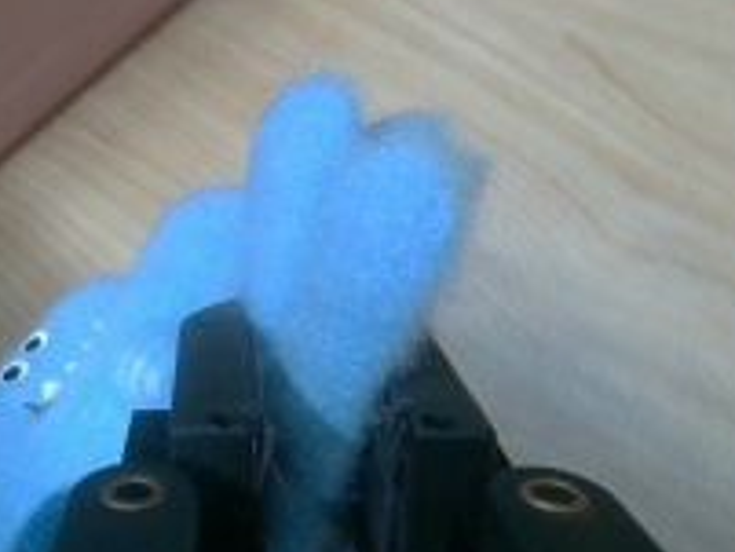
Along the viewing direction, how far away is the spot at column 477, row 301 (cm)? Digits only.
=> 19.7
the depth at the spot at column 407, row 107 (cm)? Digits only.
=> 23.3
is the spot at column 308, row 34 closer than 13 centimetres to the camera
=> no
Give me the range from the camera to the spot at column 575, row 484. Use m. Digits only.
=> 0.077
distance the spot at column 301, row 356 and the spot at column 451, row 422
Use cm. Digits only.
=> 2.0
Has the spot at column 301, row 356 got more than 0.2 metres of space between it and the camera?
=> no
